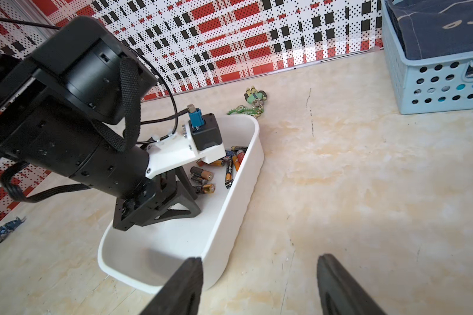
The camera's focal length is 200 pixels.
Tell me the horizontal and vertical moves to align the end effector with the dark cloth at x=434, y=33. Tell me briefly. That's 23.2cm right and 10.8cm up.
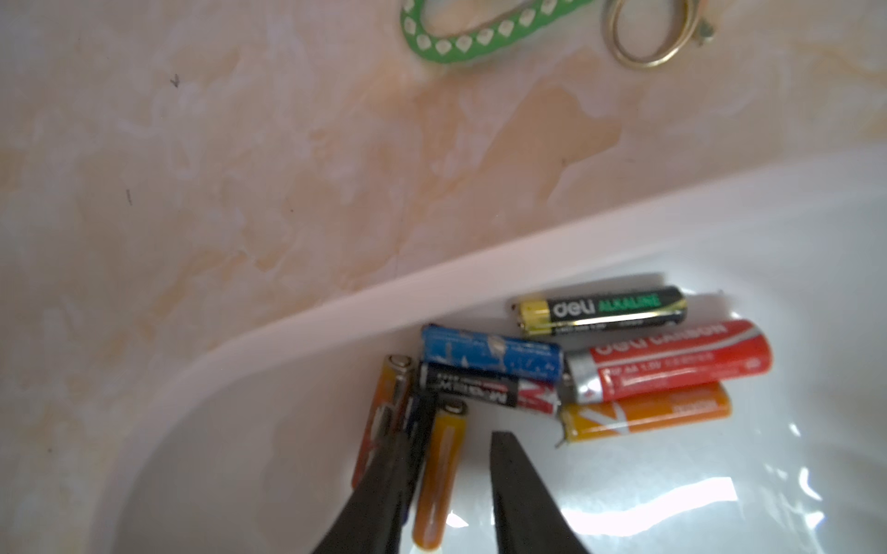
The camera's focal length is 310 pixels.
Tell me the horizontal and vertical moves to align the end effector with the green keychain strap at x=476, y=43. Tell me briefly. That's 0.9cm right and 10.4cm up.
